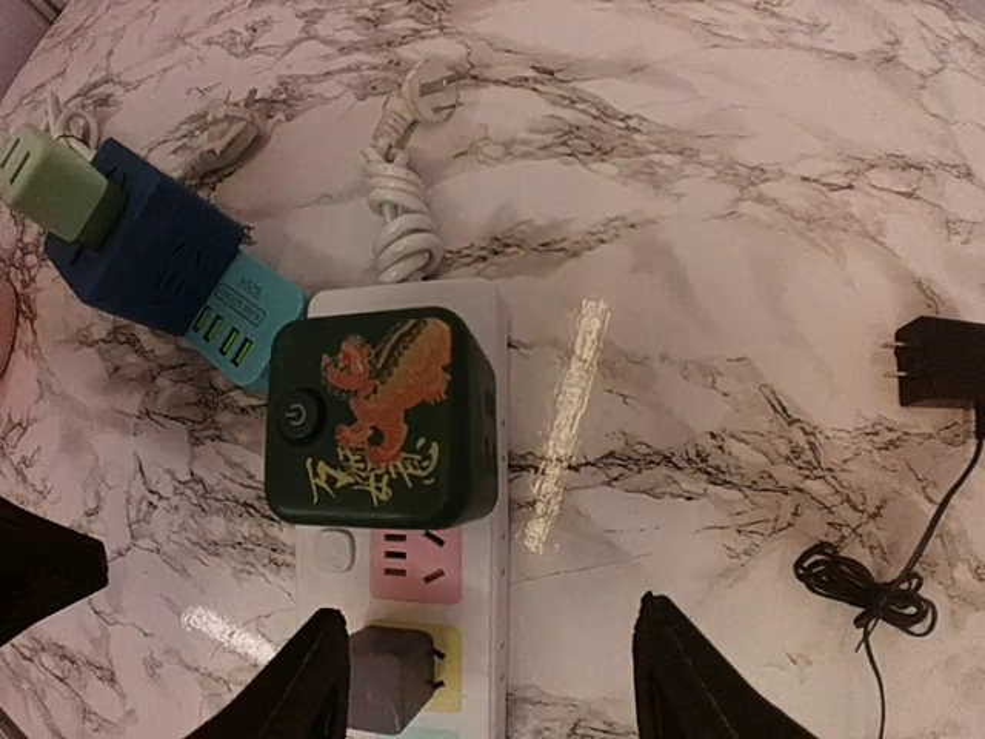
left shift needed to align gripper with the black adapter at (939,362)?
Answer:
no
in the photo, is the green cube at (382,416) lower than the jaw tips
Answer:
no
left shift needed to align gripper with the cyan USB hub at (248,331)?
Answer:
yes
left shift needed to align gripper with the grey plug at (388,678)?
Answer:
yes
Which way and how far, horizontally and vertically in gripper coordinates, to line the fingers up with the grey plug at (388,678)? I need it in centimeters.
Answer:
2.8 cm left, 5.6 cm down
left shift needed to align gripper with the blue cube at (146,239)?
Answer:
yes
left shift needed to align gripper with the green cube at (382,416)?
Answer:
yes
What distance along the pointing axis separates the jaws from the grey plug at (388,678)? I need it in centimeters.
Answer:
roughly 2.2 cm
